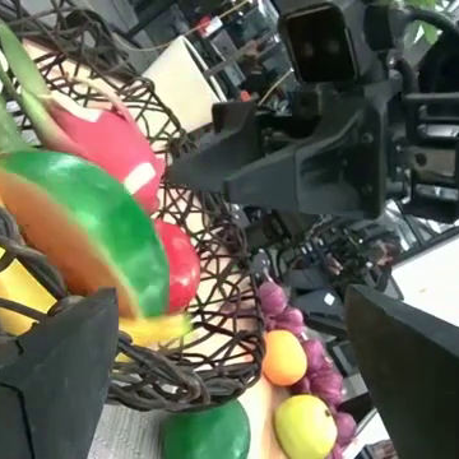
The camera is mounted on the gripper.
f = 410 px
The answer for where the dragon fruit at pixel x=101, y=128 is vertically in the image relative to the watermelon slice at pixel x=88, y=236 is up.
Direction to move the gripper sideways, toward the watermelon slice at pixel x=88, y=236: left.
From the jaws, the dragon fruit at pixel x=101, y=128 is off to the left as seen in the photo.
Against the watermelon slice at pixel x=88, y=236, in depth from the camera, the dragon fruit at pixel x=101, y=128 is farther.
